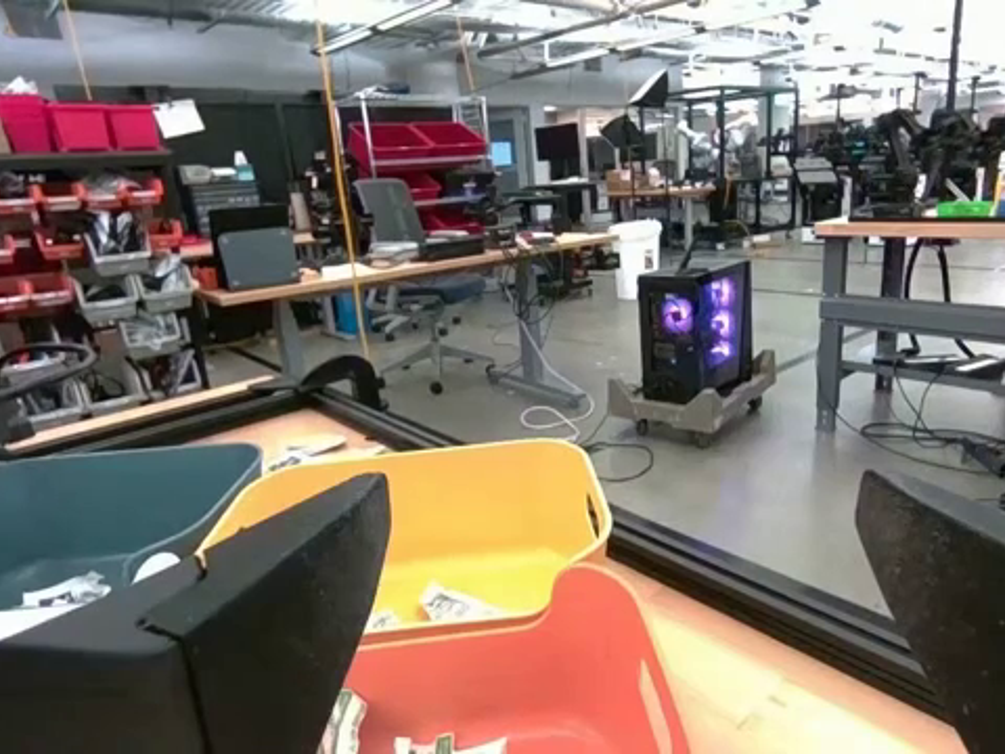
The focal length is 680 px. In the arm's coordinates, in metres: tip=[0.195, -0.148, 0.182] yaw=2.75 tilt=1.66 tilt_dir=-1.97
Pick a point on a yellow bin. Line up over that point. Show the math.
Yellow bin: at (499, 509)
Where the gripper would land: below the image
Offset right in the image ≈ -0.059 m
Offset up in the image ≈ 0.306 m
Image right, in the arm's axes = (cos(yaw), sin(yaw)) = (cos(2.75), sin(2.75)) = (-0.924, 0.382)
Image up, in the arm's axes = (-sin(yaw), cos(yaw)) = (-0.382, -0.924)
Move = offset right × image right + offset up × image up = -0.059 × (-0.924, 0.382) + 0.306 × (-0.382, -0.924) = (-0.062, -0.305) m
Target = tip + move = (0.195, -0.148) + (-0.062, -0.305) = (0.133, -0.453) m
Distance to move = √((-0.062)² + (-0.305)²) = 0.311 m
Already lined up (within 0.02 m)? 0.311 ≥ 0.02, so no
